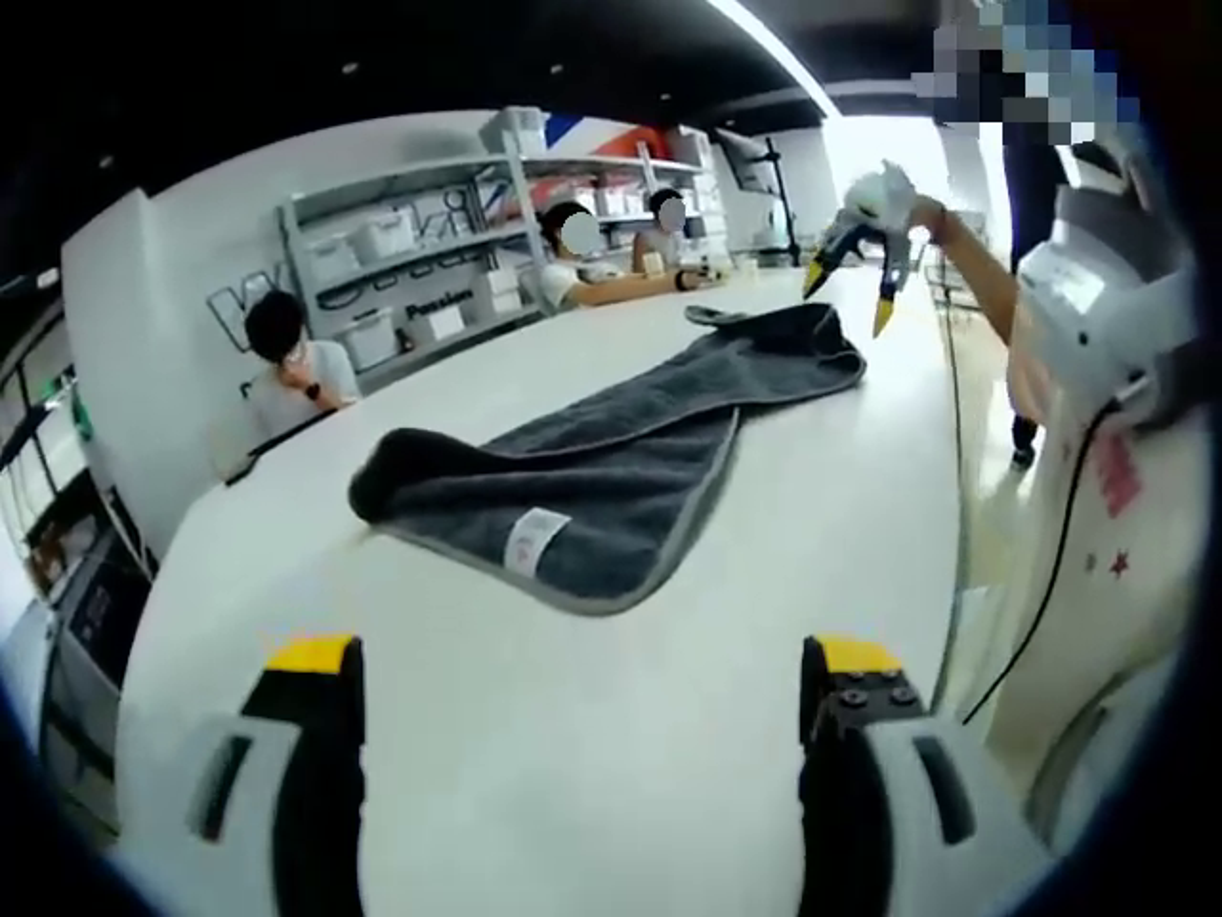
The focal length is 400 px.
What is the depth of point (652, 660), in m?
0.180
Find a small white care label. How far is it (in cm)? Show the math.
Pixel: (537, 526)
Endpoints: (511, 571), (549, 511)
Size in the image = √((549 - 511)² + (571 - 511)²) = 71 px
True size ≈ 4.9 cm
Depth = focal length · true size / size in the image = 400 · 4.9 / 71 = 27.6 cm
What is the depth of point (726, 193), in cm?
434.5
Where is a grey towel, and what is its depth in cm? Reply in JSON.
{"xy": [583, 505], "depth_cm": 29.1}
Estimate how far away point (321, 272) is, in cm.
170.1
